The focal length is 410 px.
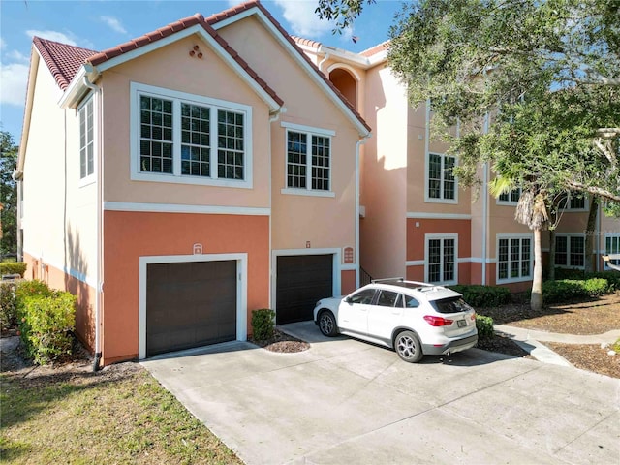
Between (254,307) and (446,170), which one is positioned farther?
(446,170)

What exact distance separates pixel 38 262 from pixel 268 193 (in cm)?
1273

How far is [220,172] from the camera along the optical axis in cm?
1046

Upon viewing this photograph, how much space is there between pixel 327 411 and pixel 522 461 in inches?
113

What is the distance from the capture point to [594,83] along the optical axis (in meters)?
9.61

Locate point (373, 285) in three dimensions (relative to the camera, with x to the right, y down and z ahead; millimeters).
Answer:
(1622, 1350, 10492)

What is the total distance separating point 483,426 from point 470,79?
9573 mm

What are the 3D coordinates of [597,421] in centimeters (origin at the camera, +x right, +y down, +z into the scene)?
(461, 304, 659)

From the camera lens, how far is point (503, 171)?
1119 centimetres

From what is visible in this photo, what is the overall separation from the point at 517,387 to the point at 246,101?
912cm

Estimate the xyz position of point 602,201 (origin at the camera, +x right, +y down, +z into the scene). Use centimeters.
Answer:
(862, -90, 1212)

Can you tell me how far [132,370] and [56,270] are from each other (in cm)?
707

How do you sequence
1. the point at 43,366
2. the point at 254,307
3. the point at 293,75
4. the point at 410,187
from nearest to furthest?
1. the point at 43,366
2. the point at 254,307
3. the point at 293,75
4. the point at 410,187

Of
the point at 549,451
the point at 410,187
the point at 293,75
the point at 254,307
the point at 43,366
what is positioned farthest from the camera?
the point at 410,187

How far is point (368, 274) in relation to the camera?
681 inches

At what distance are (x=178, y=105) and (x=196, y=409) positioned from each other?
682cm

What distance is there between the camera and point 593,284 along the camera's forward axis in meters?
18.9

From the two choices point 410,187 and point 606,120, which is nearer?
point 606,120

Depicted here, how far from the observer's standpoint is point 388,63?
46.8 ft

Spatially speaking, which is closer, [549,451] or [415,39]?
[549,451]

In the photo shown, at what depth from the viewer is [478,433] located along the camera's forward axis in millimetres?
6137

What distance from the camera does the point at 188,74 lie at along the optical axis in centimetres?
999

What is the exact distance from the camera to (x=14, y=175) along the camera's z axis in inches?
900
